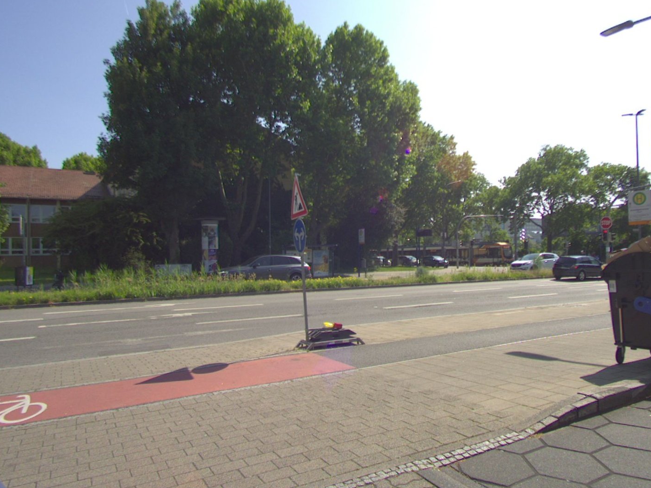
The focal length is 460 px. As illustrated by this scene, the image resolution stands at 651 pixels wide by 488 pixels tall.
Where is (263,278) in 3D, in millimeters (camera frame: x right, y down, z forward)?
(-2715, 1515, 20641)

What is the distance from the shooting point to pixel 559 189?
6771cm

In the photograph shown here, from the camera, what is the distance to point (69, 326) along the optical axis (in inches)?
449

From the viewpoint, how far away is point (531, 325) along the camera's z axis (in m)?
9.13

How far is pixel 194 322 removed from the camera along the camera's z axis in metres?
11.9

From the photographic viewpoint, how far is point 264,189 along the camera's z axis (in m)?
44.5

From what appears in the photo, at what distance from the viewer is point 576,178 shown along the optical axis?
6725 cm

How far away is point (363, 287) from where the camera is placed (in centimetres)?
2157

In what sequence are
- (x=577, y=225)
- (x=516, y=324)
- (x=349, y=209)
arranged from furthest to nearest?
(x=577, y=225) > (x=349, y=209) > (x=516, y=324)

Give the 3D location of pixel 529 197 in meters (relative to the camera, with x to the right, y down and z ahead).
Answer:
(32.63, -7.28, 72.28)

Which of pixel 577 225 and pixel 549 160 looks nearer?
pixel 577 225

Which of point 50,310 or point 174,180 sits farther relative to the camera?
point 174,180

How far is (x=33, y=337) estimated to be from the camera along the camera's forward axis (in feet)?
33.2

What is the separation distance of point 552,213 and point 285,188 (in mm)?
46266

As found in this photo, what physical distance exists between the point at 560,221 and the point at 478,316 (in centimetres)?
6690

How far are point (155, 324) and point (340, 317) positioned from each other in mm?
4697

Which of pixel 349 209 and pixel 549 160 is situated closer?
pixel 349 209

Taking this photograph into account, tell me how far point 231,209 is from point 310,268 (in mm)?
16733

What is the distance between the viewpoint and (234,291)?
744 inches

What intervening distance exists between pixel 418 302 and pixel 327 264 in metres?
17.7

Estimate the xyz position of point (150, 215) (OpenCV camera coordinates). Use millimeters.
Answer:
(-12271, -1973, 32913)

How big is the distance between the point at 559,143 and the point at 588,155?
4.96 m

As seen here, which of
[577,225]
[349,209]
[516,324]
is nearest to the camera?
[516,324]
